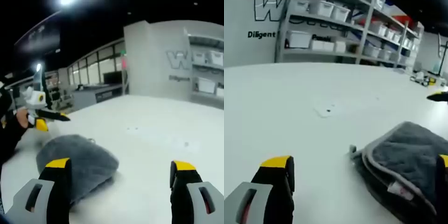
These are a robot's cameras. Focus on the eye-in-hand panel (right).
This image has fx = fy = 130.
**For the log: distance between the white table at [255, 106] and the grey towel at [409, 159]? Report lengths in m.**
Estimated: 0.363 meters.

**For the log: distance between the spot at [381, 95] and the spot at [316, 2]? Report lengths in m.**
Estimated: 1.875 meters.

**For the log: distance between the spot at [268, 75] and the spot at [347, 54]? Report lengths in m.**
Estimated: 2.053 meters.

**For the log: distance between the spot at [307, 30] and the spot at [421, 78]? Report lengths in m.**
Estimated: 2.213 meters.

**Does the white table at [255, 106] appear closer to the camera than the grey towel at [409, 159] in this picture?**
No.

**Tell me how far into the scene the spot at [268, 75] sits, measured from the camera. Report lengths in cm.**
Roughly 52.8 centimeters from the viewpoint.

